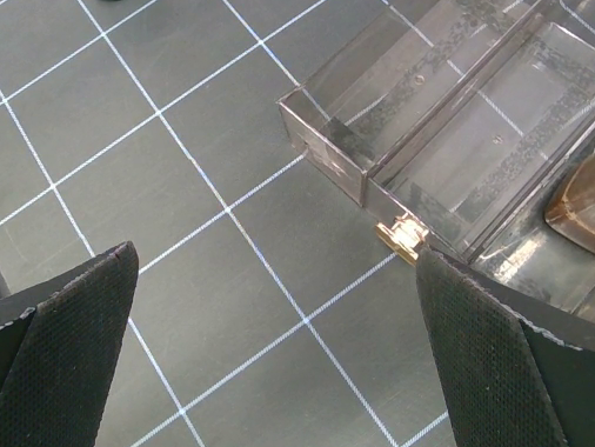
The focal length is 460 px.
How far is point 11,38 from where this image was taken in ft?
1.382

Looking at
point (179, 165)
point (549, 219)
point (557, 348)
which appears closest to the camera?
point (557, 348)

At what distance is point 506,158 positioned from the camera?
35.1cm

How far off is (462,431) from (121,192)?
0.326 meters

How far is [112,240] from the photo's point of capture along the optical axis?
1.195ft

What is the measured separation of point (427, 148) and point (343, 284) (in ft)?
0.406

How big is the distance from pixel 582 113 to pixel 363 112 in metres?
0.167

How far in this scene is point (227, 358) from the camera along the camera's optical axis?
335 millimetres

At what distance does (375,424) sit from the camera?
31.7 centimetres

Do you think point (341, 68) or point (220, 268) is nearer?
point (220, 268)

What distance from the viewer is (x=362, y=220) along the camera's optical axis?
1.148 feet

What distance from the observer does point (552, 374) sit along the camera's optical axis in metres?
0.078

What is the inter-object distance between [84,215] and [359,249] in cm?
22.4

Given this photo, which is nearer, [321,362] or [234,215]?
[321,362]

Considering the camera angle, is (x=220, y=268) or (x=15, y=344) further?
(x=220, y=268)

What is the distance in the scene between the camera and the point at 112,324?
12.8 centimetres

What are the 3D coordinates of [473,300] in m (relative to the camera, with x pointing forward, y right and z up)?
(0.108, 0.041, -0.018)

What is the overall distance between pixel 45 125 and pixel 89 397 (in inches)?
13.91

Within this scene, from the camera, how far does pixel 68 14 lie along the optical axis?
421 mm

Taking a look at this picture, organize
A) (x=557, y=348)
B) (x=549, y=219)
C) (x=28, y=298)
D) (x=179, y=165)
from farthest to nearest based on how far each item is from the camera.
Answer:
(x=179, y=165)
(x=549, y=219)
(x=28, y=298)
(x=557, y=348)

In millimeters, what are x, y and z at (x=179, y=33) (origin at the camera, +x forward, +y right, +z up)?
(405, -107, 172)

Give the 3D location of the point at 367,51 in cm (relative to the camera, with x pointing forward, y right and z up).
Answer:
(38.3, 5.9, 14.5)

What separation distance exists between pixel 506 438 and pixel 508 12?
1.262ft
